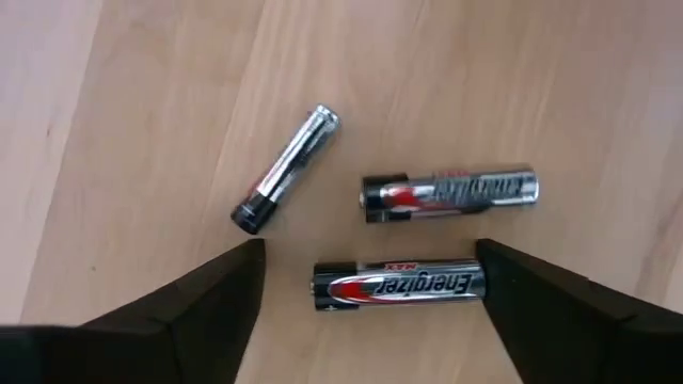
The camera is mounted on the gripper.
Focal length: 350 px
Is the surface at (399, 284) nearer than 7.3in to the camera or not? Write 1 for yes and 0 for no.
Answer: 1
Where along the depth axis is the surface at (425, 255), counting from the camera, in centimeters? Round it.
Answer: 11cm
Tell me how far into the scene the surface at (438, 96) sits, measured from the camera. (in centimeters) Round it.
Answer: 11cm
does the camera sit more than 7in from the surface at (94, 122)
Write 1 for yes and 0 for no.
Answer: 0
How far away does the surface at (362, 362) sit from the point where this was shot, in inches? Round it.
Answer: 4in
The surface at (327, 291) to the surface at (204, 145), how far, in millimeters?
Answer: 59mm
